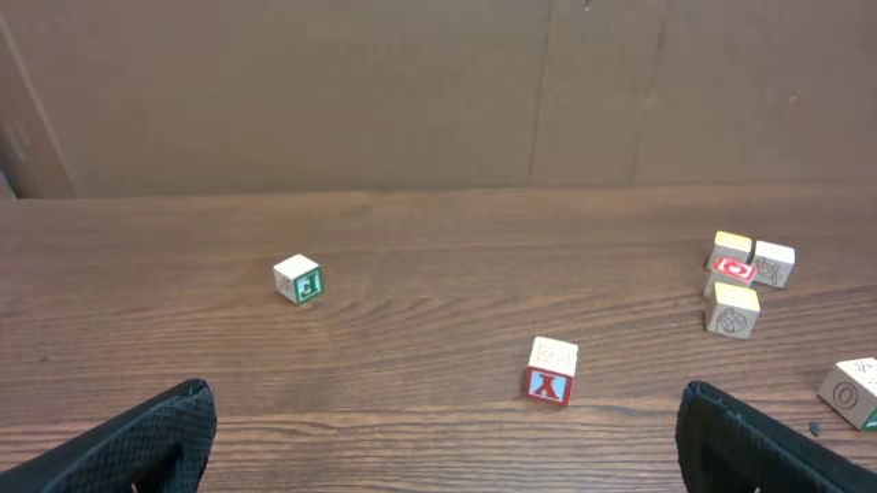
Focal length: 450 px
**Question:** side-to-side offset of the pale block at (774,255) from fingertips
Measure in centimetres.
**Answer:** 31.1 cm right.

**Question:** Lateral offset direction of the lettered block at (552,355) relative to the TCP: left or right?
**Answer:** Right.

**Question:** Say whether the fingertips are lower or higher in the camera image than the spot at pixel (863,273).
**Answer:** Lower.

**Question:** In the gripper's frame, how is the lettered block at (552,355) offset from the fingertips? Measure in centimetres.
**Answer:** 7.7 cm right, then 12.5 cm down, then 16.7 cm forward.

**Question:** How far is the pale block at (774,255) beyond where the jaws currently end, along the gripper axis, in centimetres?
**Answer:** About 29.5 cm.

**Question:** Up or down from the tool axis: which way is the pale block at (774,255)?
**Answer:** Down.

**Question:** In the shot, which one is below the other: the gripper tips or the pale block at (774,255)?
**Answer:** The gripper tips.

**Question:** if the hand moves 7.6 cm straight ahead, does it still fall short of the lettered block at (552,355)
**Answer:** Yes.

